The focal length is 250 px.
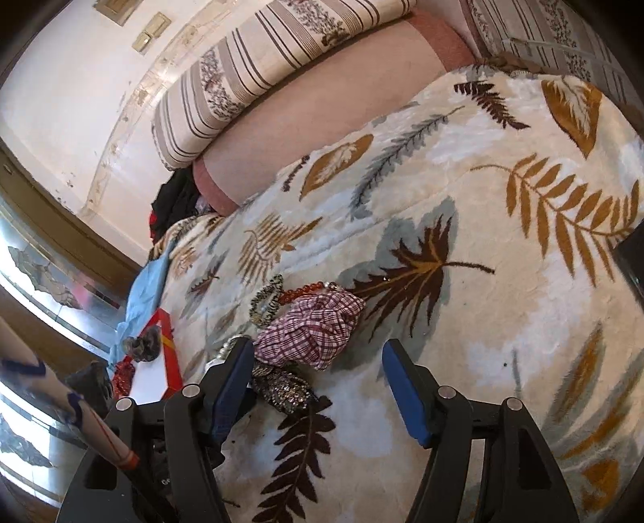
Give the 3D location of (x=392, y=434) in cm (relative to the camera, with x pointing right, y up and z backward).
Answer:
(4.8, -10.0, -13.0)

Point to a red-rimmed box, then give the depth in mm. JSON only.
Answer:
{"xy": [173, 362], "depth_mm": 339}

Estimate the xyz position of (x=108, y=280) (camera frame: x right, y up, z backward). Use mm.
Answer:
(-1150, -17, -995)

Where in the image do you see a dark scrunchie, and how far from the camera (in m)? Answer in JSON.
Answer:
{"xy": [141, 346], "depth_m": 0.380}

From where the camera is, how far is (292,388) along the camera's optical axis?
0.596 ft

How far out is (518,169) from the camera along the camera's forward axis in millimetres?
156

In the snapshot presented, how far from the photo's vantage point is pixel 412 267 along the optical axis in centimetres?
19.6

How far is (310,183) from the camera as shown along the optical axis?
0.38m

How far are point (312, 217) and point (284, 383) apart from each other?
0.22 meters

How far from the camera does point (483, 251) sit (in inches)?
6.13

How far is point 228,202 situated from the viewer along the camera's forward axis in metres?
0.63

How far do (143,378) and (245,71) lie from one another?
67.3cm

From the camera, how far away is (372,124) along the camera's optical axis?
1.315 ft

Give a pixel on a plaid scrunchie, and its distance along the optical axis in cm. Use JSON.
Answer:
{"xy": [314, 325], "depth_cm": 16.0}

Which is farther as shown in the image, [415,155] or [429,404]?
[415,155]

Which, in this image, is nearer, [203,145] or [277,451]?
[277,451]

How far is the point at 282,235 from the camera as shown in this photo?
13.72 inches

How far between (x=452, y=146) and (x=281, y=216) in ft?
0.89

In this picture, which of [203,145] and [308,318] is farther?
[203,145]

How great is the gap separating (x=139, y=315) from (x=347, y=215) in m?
0.74
